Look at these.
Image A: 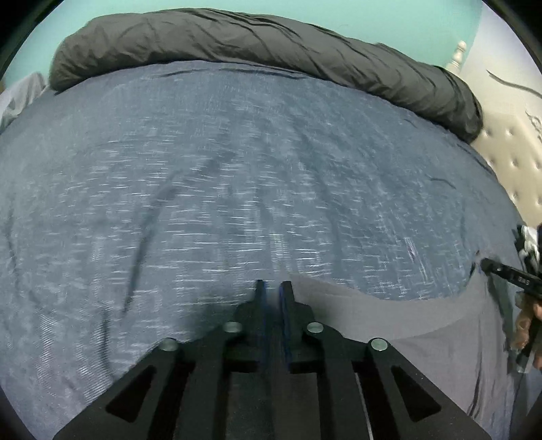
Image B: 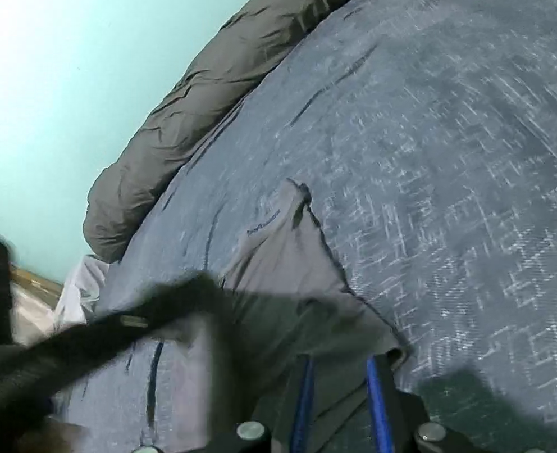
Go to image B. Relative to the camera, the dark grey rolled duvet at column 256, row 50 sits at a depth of 29.9 inches.
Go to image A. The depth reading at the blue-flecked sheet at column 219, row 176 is 6.6 inches.
